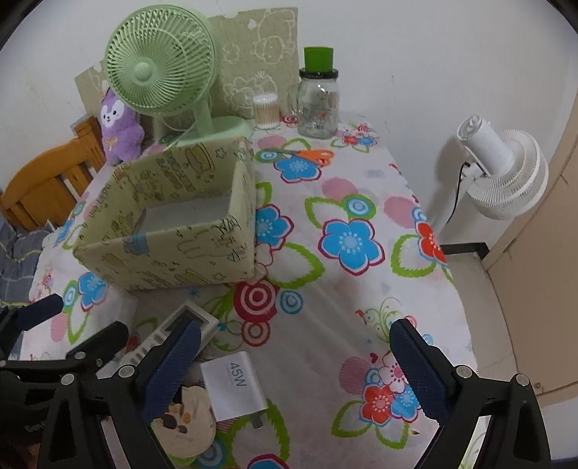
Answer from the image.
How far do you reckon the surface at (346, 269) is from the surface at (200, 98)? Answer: 34.7 cm.
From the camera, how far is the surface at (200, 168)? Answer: 29.9 cm.
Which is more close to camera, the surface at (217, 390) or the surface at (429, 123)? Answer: The surface at (217, 390).
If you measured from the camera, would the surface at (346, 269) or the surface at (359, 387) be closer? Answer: The surface at (359, 387).
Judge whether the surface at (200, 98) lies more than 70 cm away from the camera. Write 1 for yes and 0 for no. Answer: 0
